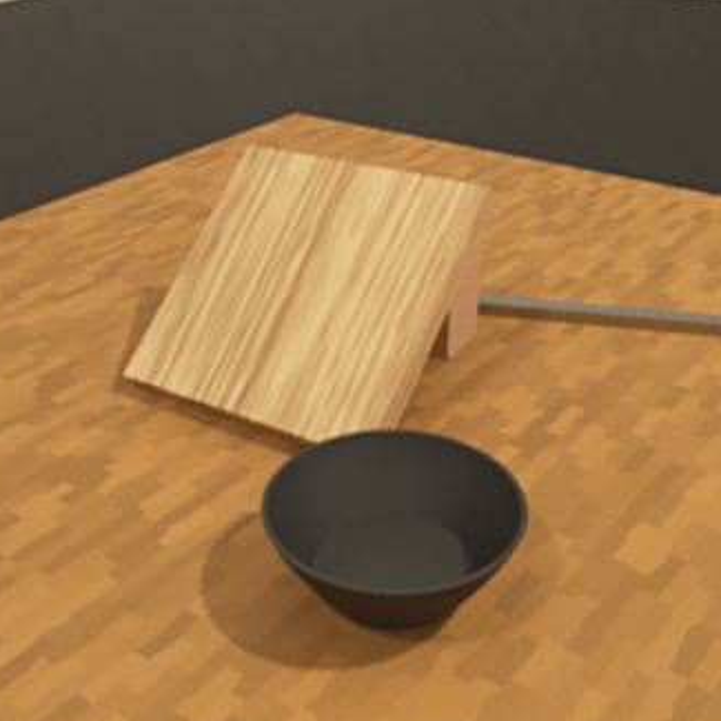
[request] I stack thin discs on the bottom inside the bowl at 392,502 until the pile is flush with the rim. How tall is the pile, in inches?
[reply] 1.2
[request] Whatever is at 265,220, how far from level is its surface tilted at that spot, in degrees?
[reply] 37
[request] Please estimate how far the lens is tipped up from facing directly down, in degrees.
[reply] 60
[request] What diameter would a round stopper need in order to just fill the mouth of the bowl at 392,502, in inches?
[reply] 3.7
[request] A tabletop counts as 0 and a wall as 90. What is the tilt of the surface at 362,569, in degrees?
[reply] 0
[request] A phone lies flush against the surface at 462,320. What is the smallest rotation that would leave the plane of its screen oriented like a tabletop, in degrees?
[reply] 90
